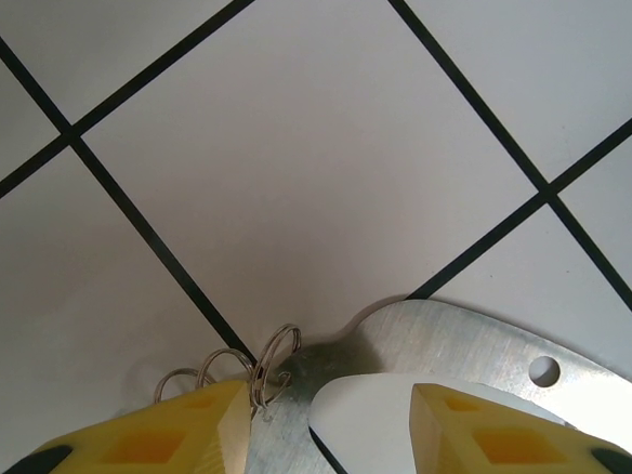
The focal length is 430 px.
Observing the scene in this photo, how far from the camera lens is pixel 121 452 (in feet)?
0.218

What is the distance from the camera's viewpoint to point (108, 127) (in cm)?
12.6

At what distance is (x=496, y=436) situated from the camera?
70 mm

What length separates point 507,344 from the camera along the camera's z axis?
0.124 m

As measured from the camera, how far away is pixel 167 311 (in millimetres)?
125

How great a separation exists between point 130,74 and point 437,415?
121 mm

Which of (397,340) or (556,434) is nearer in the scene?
(556,434)

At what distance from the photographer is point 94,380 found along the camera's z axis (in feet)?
0.409

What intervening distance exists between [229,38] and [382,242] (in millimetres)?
75

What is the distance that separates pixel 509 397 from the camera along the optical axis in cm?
12.3

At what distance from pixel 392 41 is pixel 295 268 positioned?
73 millimetres

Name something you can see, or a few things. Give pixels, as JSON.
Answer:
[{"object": "band", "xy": [468, 347]}]

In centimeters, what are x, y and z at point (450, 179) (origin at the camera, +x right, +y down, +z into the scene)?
(4.0, -1.7, 12.5)

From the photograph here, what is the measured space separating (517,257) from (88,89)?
0.135m

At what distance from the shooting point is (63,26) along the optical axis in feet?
0.417

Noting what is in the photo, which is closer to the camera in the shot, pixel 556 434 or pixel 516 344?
pixel 556 434

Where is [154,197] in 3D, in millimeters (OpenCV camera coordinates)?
(-47, -11, 126)
